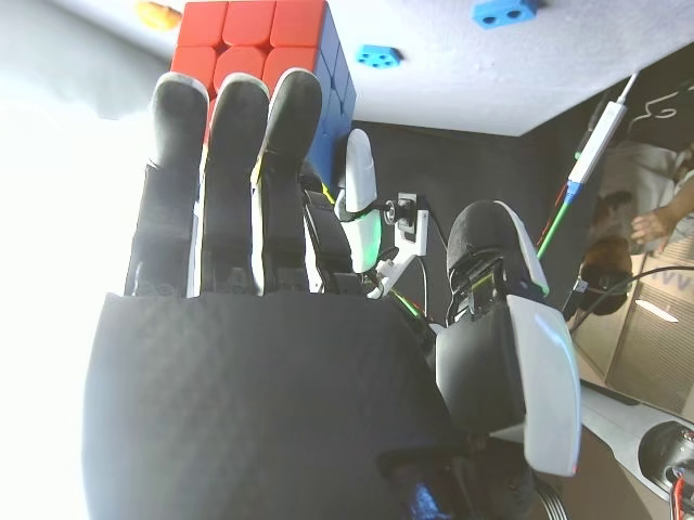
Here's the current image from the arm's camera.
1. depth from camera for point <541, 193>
About 0.830 metres.
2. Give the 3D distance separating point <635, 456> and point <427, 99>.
About 0.564 metres.
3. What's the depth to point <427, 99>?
About 0.555 metres.
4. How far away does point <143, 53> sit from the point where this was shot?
About 0.401 metres.
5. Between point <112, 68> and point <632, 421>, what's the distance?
About 0.729 metres.
